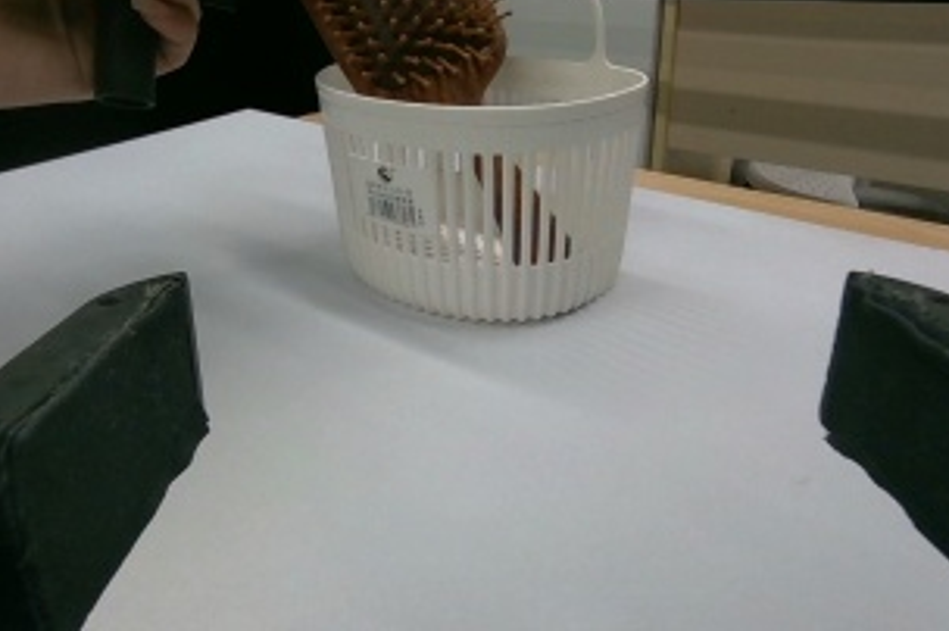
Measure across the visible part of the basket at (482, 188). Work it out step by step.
True size ~ 16.0 cm
Edges: (343, 238), (640, 72)
Size in pixels = sqrt((640 - 343)**2 + (238 - 72)**2) = 340 px
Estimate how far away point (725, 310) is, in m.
0.316
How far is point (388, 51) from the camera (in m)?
0.325
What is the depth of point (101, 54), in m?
0.287
